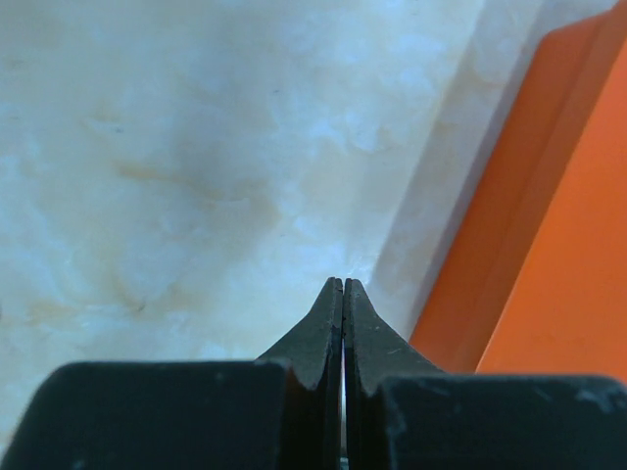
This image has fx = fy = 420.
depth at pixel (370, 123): 20 centimeters.
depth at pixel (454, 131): 21 centimeters.
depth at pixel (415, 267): 22 centimeters.
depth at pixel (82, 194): 18 centimeters.
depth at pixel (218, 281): 20 centimeters.
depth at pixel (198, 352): 21 centimeters.
